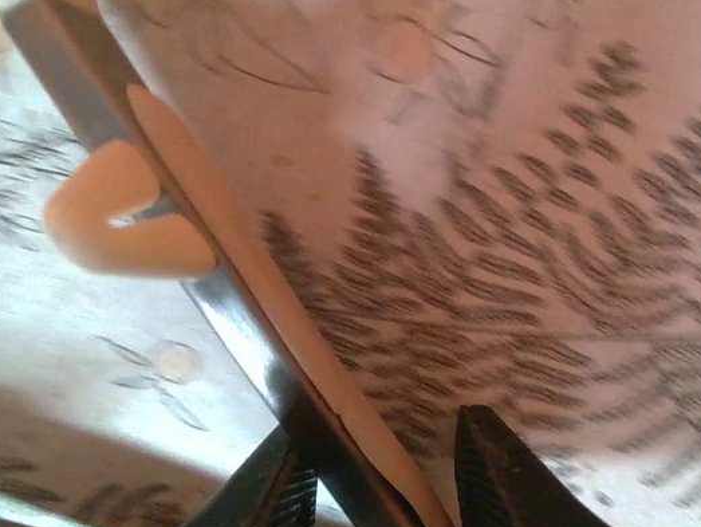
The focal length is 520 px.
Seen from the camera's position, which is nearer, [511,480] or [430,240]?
[511,480]

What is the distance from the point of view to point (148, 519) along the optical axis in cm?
10.2

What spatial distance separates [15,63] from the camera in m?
0.087

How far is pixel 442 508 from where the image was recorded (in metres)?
0.093

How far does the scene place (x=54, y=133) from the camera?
0.292 ft

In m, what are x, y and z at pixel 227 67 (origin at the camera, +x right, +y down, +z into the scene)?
(-0.020, -0.032, 0.085)

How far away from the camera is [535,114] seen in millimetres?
83

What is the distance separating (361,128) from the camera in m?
0.085

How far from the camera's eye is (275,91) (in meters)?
0.085

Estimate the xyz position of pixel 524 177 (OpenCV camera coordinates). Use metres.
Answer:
(0.029, -0.014, 0.085)

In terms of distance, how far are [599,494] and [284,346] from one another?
6.8cm

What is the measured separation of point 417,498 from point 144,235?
5.8 centimetres

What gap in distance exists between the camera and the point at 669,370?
0.090 metres

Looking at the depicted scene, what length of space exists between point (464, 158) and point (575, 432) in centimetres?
5.4

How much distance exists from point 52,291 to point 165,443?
0.034m

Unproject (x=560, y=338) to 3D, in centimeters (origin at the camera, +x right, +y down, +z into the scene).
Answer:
(3.7, 1.3, 9.0)

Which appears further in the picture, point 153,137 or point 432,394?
point 432,394

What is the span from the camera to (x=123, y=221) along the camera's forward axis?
0.069m

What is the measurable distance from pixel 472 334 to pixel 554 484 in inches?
1.24
